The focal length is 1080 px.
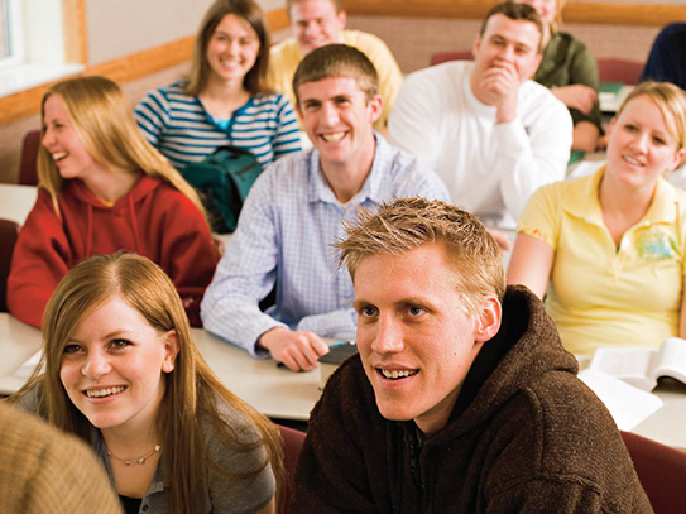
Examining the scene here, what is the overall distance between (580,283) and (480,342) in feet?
3.86

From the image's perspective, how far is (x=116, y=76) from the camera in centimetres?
519

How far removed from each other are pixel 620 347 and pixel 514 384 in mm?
1083

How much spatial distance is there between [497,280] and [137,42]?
4.05 m

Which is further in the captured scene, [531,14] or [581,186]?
[531,14]

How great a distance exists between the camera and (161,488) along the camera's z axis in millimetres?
1855

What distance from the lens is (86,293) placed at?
1.89 metres

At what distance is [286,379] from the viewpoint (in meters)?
2.48

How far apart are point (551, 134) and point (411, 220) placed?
2244 millimetres

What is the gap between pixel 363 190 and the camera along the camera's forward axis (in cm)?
295

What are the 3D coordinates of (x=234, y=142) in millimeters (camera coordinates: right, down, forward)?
(-420, -444, 4168)

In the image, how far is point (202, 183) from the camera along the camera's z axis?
374 centimetres

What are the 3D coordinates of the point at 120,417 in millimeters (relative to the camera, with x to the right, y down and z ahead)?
(-385, 278, 1857)

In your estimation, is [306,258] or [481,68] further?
[481,68]

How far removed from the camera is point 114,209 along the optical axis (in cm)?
307

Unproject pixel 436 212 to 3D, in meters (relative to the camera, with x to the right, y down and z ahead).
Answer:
(0.14, -0.07, 1.70)

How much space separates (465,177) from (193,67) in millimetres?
1181

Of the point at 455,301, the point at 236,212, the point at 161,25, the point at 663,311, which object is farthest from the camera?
the point at 161,25

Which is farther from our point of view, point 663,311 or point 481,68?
point 481,68

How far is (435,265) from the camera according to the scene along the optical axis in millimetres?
1648

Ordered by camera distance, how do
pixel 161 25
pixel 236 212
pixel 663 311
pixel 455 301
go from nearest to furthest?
pixel 455 301 → pixel 663 311 → pixel 236 212 → pixel 161 25

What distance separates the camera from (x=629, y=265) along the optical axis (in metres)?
2.73

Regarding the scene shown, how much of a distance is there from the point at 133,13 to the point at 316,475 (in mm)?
3982
